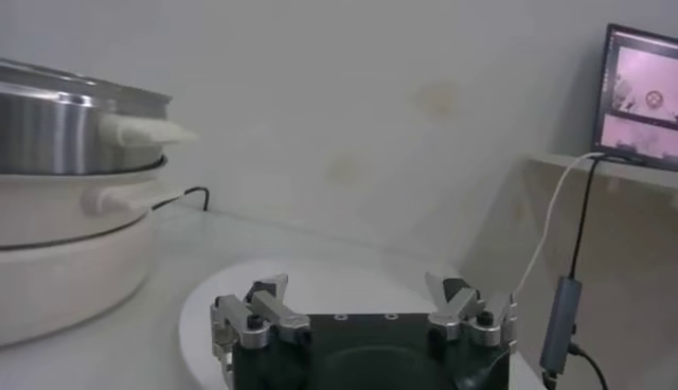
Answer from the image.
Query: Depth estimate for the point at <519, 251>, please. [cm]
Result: 74.1 cm.
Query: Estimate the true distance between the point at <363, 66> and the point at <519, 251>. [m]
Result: 0.503 m.
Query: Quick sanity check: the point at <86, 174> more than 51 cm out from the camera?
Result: No.
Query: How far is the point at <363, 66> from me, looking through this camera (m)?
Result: 0.666 m.
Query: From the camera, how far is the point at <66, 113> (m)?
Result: 0.267 m.
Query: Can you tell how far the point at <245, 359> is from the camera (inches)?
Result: 5.3 in.
